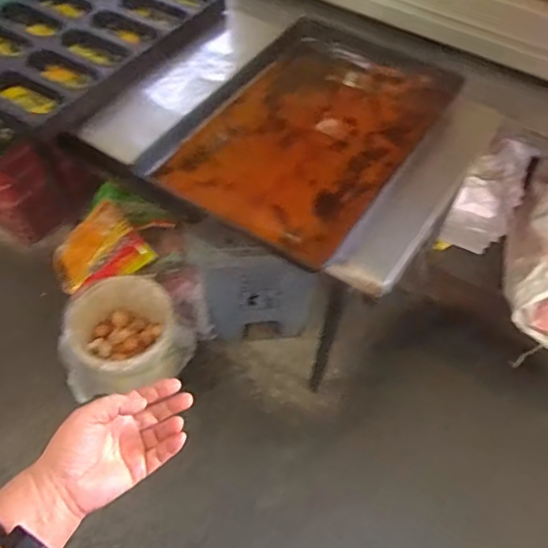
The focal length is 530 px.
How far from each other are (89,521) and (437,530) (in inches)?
35.59

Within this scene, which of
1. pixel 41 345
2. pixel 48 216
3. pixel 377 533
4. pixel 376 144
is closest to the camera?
pixel 376 144

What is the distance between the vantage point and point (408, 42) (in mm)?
1511

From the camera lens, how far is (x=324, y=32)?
1.252 m

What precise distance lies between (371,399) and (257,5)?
1.179 metres

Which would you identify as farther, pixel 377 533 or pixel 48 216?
pixel 48 216

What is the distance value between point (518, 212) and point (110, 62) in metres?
1.262

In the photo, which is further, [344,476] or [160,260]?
[160,260]

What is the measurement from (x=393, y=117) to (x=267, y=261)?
422mm

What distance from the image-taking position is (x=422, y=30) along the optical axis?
1.455 meters

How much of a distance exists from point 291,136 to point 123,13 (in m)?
0.562

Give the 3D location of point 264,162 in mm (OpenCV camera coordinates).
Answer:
(-19, -216, 1036)

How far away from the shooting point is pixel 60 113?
42.35 inches

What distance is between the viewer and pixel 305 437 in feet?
4.948

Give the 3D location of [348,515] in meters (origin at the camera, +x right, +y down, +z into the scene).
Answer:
(0.201, 0.652, 1.441)

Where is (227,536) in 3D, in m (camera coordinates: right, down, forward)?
(-0.117, 0.667, 1.348)

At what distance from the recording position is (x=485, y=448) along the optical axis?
155.3cm

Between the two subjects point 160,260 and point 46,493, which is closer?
point 46,493

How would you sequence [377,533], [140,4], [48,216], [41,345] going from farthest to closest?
[48,216], [41,345], [377,533], [140,4]

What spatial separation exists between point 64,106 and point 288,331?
2.843 ft

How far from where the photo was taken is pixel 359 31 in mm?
1553

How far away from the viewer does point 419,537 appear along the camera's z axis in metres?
1.420

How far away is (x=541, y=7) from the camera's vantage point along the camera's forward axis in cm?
122.9
